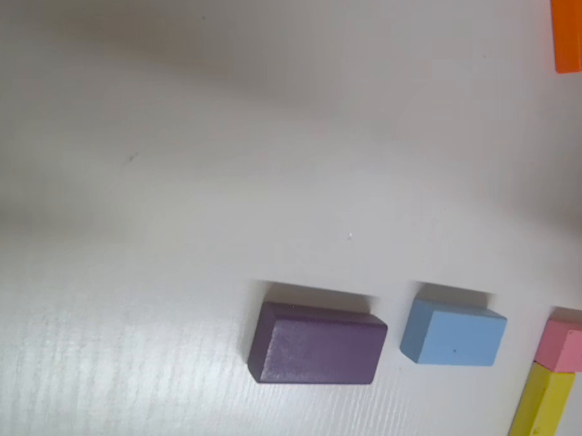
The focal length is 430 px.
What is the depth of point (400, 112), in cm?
19.1
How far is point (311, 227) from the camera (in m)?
0.184
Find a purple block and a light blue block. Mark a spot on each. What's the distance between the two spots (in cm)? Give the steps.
Purple block: at (315, 345), depth ≈ 18.2 cm
Light blue block: at (451, 335), depth ≈ 22.0 cm
Difference in the image plane ≈ 7.1 cm
Depth difference = 22.0 - 18.2 = 3.8 cm
Straight-line distance = √(difference in the image plane² + depth difference²) = √(7.1² + 3.8²) = 8.1 cm
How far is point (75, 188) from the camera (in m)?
0.141
